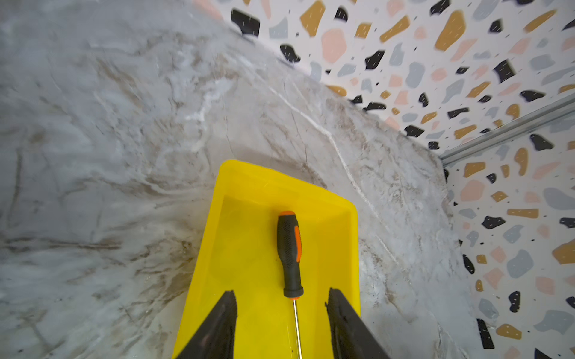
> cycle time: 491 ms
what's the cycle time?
491 ms
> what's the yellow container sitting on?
It's sitting on a grey marble-patterned surface.
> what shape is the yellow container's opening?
roughly rectangular
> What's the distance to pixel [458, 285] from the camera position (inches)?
17.4 inches
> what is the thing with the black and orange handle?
It's a screwdriver.
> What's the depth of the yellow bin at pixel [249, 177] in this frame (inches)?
8.9 inches
